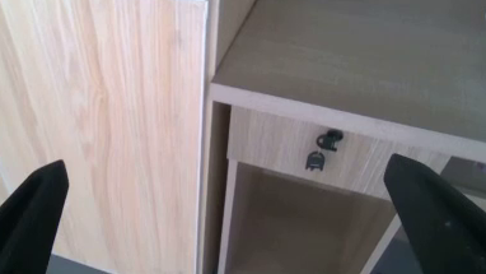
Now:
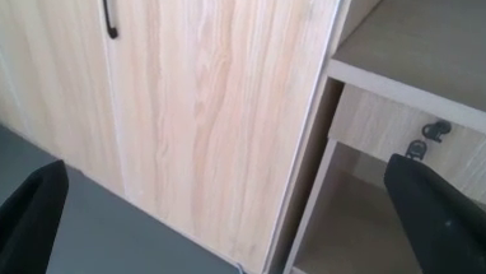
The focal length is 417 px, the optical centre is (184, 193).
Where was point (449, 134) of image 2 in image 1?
[342, 142]
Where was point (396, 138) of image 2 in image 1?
[293, 152]
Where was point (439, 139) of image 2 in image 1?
[334, 148]
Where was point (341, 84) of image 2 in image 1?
[228, 107]
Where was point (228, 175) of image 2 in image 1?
[136, 210]
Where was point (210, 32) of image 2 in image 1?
[78, 70]
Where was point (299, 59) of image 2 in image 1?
[179, 87]
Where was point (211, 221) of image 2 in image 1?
[131, 256]
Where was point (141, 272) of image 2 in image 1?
out of view
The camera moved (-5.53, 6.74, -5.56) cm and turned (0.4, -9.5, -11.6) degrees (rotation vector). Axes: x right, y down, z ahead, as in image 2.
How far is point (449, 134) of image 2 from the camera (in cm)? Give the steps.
Same point in image 1: (342, 142)
Lens distortion: small
Without the rotation = (342, 142) rotated by (-0.4, 9.5, 11.6) degrees = (434, 184)
Disparity in y = 184 - 134 = 50 px
Pixels from centre = 184 - 193 = -9 px
Depth = (focal length * move down - pixels from centre * move ahead) / disparity = (417 * 6.74 - (-9) * (-5.56)) / 50 = (2810.58 - 50.04) / 50 = 2760.54 / 50 = 55.2 cm
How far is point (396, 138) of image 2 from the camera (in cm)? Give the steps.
Same point in image 1: (293, 152)
Lens distortion: small
Without the rotation = (293, 152) rotated by (-0.4, 9.5, 11.6) degrees = (377, 184)
Disparity in y = 184 - 138 = 46 px
Pixels from centre = 184 - 193 = -9 px
Depth = (focal length * move down - pixels from centre * move ahead) / disparity = (417 * 6.74 - (-9) * (-5.56)) / 46 = (2810.58 - 50.04) / 46 = 2760.54 / 46 = 60.0 cm
